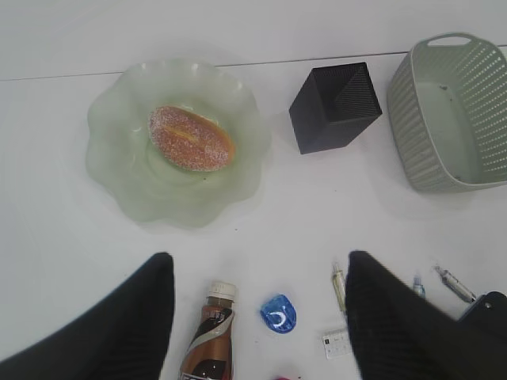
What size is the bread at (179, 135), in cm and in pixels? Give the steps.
Actual size: about 11.0 cm
Edge pixels: (150, 121), (230, 161)
Apparent size = sqrt((230 - 150)^2 + (161 - 121)^2) = 89 px
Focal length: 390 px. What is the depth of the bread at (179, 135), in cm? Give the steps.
Depth = focal length * actual size / apparent size = 390 * 11.0 / 89 = 48.2 cm
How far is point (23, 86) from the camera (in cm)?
51.0
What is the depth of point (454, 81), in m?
0.614
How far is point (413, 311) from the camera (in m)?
0.084
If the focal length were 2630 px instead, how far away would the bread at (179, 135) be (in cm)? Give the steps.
Depth = focal length * actual size / apparent size = 2630 * 11.0 / 89 = 325.1 cm
